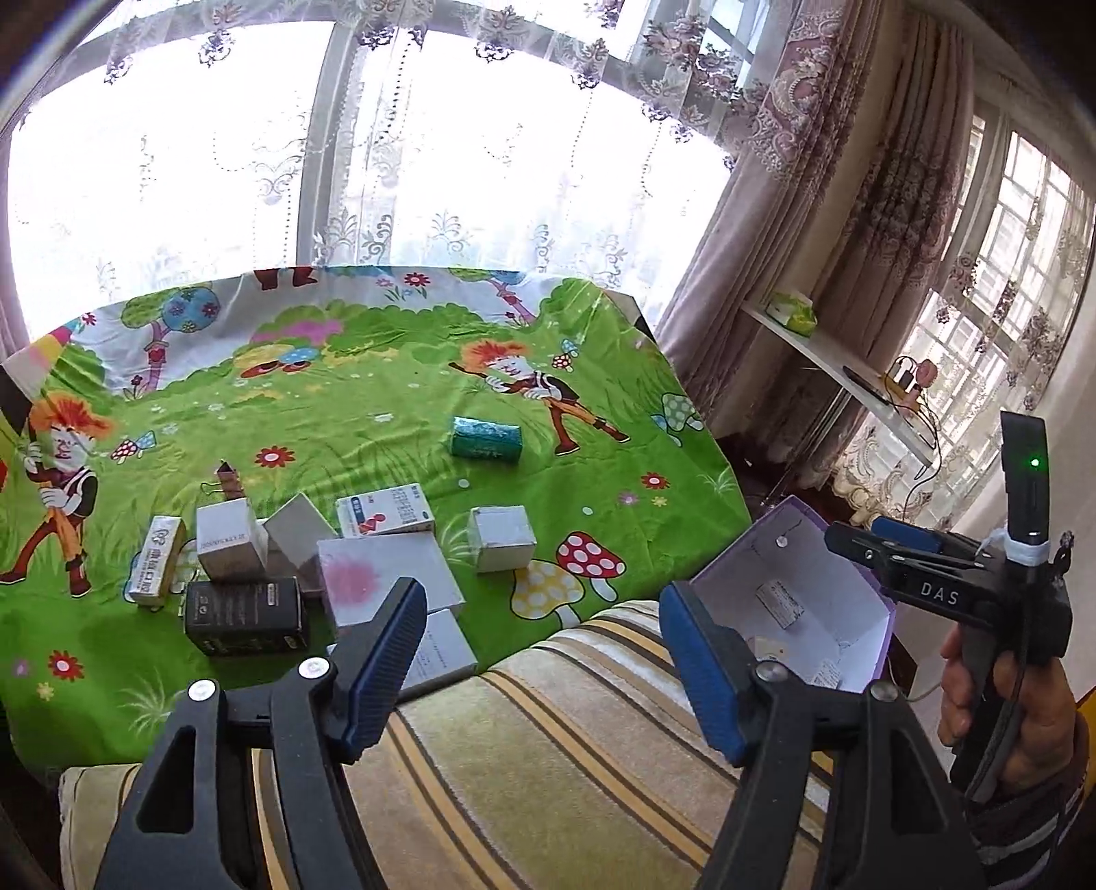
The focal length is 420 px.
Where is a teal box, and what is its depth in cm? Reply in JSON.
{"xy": [488, 440], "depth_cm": 40.8}
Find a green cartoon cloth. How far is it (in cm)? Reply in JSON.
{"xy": [329, 384], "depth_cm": 45.0}
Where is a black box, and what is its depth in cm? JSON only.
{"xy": [253, 616], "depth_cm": 20.5}
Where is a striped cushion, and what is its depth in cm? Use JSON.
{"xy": [561, 767], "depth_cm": 15.7}
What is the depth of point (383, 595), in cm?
24.6
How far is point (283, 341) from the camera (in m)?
0.498
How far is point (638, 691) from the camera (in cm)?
20.1
